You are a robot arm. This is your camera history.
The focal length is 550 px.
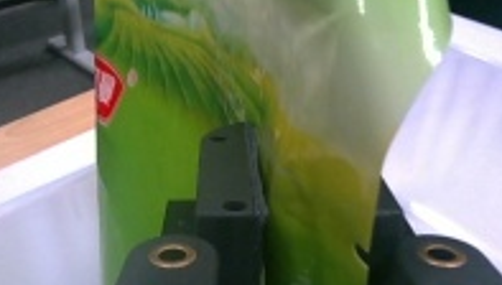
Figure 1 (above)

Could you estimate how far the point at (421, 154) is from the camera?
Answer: 29.4 cm
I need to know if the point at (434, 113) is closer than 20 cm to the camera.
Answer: nope
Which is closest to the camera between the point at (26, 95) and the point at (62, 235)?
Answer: the point at (62, 235)
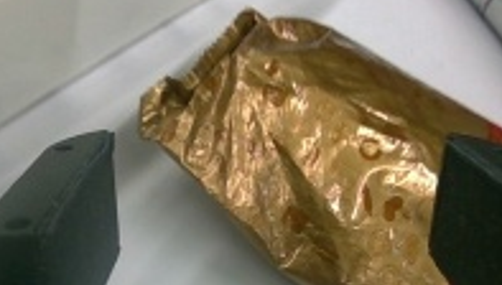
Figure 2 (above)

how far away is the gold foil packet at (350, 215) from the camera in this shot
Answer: 13.3 cm
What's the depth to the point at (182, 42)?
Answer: 17.9 cm
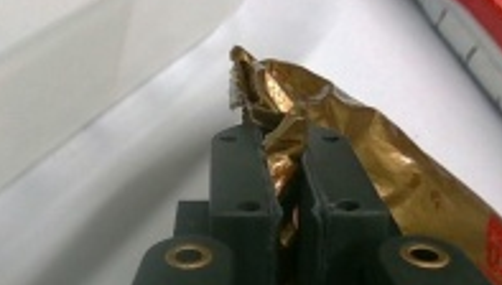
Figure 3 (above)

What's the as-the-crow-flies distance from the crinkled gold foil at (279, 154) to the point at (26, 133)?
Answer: 5.4 cm
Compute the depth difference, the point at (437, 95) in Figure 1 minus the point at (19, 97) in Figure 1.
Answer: -135.3 cm
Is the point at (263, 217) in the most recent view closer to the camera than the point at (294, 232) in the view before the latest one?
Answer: yep
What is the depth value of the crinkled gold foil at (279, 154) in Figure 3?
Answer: 10.9 cm
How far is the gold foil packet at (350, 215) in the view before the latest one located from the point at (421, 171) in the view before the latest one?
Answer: 2.2 cm
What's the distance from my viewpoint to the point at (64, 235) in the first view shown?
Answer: 27.3 cm
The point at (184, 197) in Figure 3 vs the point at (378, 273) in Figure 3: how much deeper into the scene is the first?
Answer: 7.8 cm
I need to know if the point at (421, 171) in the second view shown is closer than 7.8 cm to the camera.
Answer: nope
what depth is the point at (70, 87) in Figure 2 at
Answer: 15.1 cm
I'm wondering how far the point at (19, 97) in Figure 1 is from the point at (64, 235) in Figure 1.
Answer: 149.5 cm
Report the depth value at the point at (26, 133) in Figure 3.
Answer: 11.7 cm
